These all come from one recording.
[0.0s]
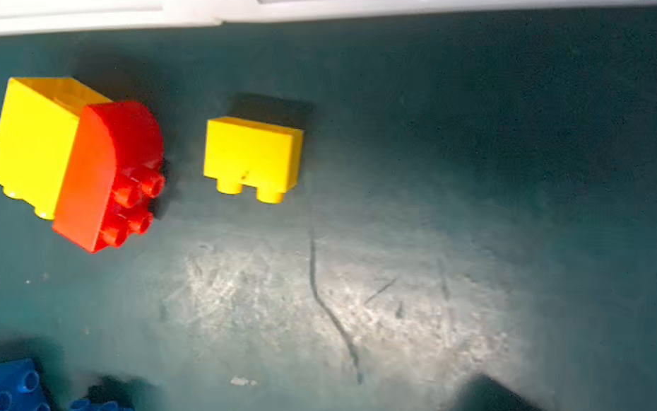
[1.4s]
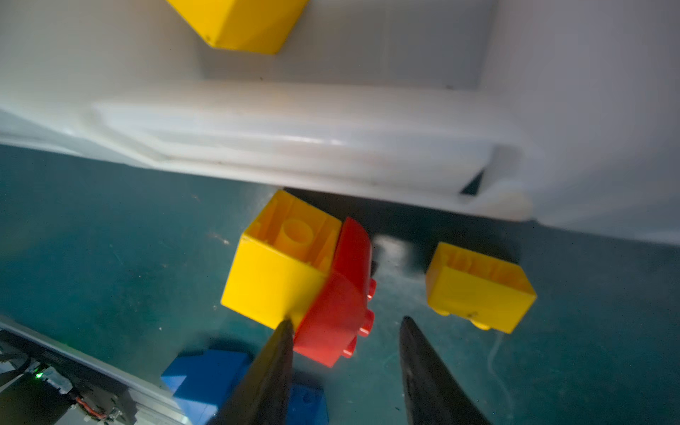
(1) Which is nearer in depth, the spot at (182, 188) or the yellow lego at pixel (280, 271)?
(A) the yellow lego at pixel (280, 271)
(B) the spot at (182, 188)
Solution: (A) the yellow lego at pixel (280, 271)
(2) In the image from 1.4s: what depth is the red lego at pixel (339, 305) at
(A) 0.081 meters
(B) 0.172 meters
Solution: (A) 0.081 meters
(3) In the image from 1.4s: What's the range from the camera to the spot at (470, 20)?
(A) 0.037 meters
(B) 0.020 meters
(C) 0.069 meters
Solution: (C) 0.069 meters
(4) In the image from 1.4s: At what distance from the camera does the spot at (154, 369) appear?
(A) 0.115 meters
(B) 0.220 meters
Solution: (B) 0.220 meters
